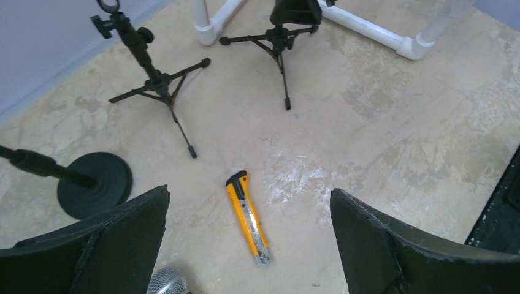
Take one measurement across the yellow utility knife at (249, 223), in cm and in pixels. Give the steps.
Real size ≈ 14.0 cm
Endpoints: (234, 174), (262, 266)
Apparent size = sqrt((262 - 234)^2 + (266 - 174)^2) = 96 px
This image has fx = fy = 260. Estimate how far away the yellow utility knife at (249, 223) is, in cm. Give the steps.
Distance = focal length * real size / apparent size = 260 * 14.0 / 96 = 37.9 cm
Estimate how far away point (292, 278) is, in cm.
38.1
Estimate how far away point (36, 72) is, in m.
0.47
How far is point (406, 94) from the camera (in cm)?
49.3
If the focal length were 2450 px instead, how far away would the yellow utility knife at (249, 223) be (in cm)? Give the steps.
Distance = focal length * real size / apparent size = 2450 * 14.0 / 96 = 357.3 cm
